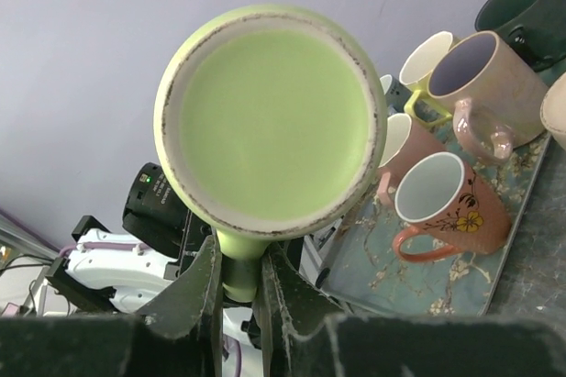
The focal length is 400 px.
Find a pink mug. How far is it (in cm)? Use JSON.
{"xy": [451, 209], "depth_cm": 36.5}
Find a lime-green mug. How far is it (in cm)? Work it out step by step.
Pixel: (271, 115)
Edges: (165, 172), (375, 71)
Size in the image = √((375 − 165)² + (172 − 71)²) = 233 px
Physical size ≈ 5.9 cm
Distance from the camera = focal length × physical size / size in the image = 400 × 5.9 / 233 = 10.1 cm
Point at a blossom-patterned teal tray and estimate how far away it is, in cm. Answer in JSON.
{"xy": [389, 285], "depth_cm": 52.3}
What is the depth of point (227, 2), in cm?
64.2
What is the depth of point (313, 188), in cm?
10.4
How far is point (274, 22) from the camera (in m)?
0.10
